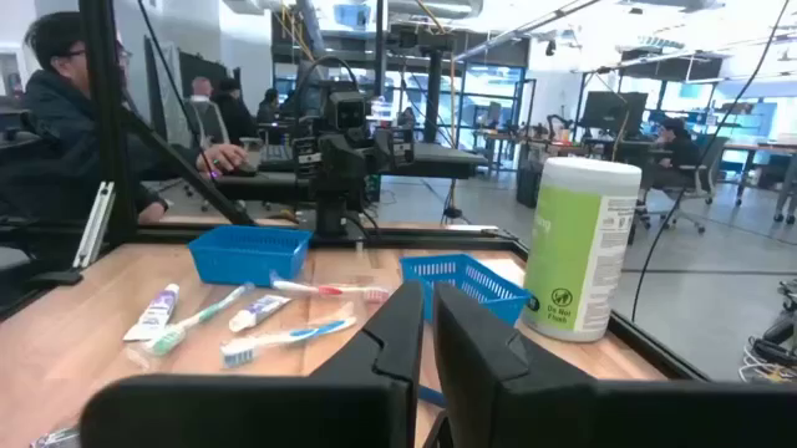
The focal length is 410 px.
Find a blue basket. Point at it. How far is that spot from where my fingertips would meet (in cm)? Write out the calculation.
Where the fingertips would meet: at (434, 295), depth ≈ 10.9 cm
Blue basket: at (239, 253), depth ≈ 55.8 cm
Forward = object depth − fingertip depth = 55.8 − 10.9 = 44.9 cm
Right of the fingertips ≈ -22.6 cm
Down from the fingertips ≈ 1.9 cm
Straight-line distance = √(forward² + right² + down²) = √(44.9² + (-22.6)² + 1.9²) = 50.3 cm
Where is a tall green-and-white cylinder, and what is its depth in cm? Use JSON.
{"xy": [588, 187], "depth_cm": 43.9}
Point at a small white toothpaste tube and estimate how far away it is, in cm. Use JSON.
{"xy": [156, 316], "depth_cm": 45.4}
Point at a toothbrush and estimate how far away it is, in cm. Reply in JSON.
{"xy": [242, 349], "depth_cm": 40.1}
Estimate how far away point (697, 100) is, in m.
4.776
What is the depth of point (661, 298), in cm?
273.8
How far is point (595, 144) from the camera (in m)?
4.479
